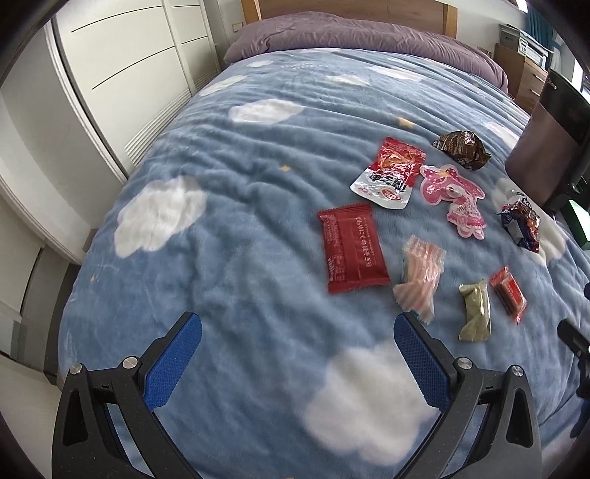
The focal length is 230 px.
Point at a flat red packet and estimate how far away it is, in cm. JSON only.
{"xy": [352, 252], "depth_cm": 19.8}
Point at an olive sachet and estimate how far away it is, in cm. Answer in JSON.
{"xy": [476, 311], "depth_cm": 14.8}
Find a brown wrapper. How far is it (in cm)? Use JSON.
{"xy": [463, 149], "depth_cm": 21.7}
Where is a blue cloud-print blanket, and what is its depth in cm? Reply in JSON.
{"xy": [236, 206], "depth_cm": 25.6}
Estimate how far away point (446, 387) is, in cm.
5.3
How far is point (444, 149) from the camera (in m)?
0.257
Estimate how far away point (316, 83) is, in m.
0.434
